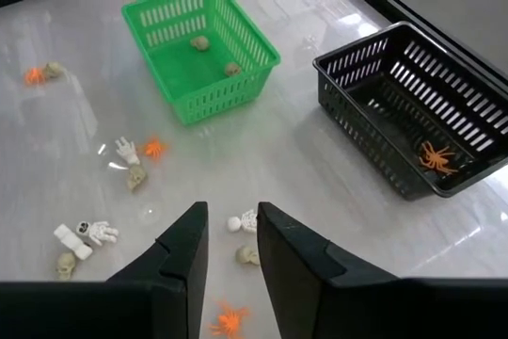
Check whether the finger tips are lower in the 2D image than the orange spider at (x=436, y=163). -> yes
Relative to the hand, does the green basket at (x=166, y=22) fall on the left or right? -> left
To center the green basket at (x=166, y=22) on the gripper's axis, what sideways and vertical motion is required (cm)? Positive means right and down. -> -6.1, -9.0
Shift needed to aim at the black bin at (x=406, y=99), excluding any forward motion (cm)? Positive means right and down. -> 19.2, -1.2
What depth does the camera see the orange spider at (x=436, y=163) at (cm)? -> 27.4
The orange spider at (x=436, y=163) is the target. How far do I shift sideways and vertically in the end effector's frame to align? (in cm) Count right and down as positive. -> 19.4, 3.7
